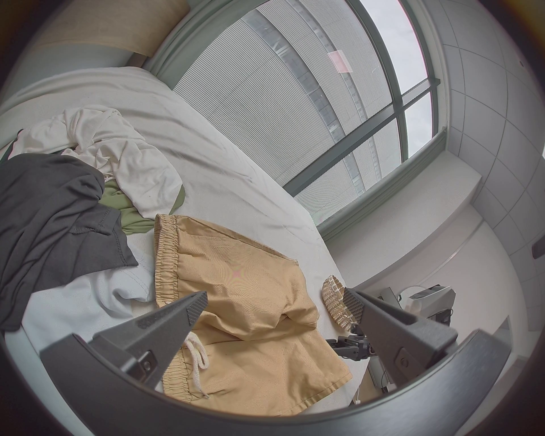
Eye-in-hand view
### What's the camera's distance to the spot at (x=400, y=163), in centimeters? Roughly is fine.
157

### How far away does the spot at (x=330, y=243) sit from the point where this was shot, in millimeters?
2080

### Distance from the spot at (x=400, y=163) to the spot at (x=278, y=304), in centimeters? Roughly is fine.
241

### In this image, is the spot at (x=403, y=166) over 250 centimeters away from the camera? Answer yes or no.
No

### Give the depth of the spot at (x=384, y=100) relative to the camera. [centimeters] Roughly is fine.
104

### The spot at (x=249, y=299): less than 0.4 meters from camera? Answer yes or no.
Yes

